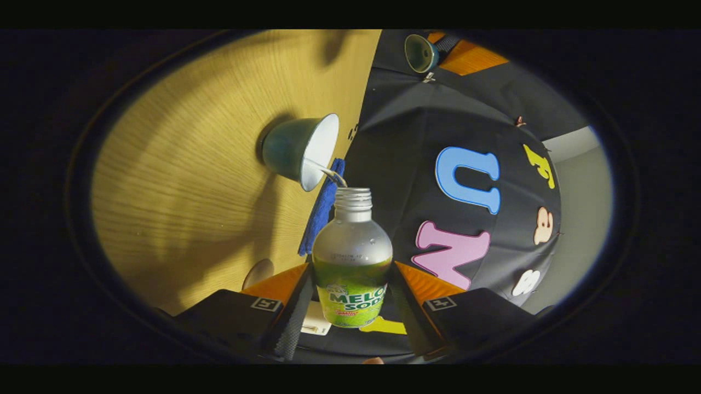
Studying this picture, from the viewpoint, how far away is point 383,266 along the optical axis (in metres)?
0.116

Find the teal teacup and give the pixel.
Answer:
(301, 150)

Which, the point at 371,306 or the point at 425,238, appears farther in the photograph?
the point at 425,238

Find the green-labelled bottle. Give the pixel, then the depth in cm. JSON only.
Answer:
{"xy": [353, 257], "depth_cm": 10.7}

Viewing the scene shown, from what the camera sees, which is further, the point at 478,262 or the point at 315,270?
the point at 478,262

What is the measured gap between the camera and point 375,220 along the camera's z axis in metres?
0.536

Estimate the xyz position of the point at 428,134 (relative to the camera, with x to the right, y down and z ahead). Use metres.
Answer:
(0.333, -0.367, 0.578)

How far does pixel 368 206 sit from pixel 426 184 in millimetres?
487

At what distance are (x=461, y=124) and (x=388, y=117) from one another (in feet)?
1.116

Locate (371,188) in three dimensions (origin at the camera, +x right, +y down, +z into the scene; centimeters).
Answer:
(6.9, -8.5, 56.7)

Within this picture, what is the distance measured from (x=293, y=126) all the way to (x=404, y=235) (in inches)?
18.92

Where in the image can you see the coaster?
(258, 272)

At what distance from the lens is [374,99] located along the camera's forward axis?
577 millimetres

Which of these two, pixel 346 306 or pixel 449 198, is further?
pixel 449 198

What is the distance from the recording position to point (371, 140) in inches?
24.44

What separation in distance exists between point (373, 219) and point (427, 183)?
0.791 ft

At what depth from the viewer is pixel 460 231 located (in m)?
0.469

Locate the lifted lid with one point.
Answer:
(420, 53)

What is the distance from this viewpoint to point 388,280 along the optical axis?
12.8 centimetres

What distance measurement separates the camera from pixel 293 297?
3.27 inches

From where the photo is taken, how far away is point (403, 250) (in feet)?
1.626
